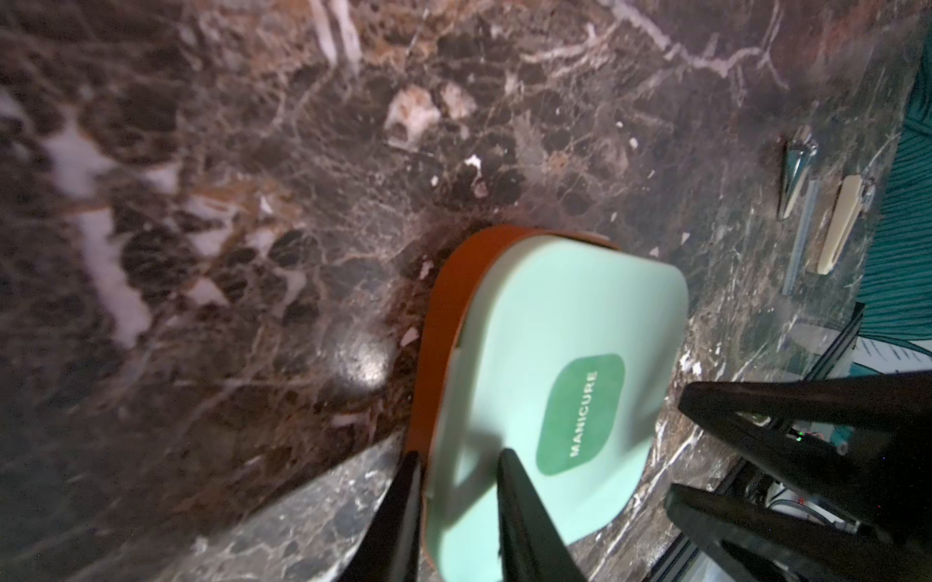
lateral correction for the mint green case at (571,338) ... Right.
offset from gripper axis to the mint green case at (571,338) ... Right 3.4 centimetres, then up 3.0 centimetres.
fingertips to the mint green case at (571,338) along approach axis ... 1.8 centimetres.
